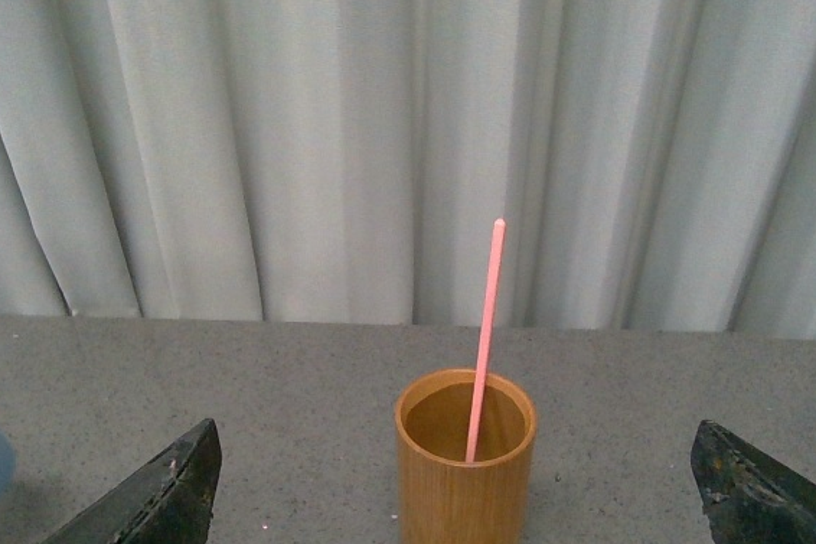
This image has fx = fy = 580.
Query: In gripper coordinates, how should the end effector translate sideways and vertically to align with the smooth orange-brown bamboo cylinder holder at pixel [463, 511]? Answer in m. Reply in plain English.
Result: The gripper should go 0.027 m to the right and 0.184 m down.
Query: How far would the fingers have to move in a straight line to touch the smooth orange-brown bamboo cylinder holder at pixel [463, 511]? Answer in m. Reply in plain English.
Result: Something like 0.232 m.
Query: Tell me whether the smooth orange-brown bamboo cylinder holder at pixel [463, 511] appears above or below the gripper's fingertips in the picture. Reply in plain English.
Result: The smooth orange-brown bamboo cylinder holder at pixel [463, 511] appears below the gripper's fingertips in the picture.
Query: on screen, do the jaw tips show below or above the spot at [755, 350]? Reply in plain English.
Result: The jaw tips appear below the spot at [755, 350] in the picture.
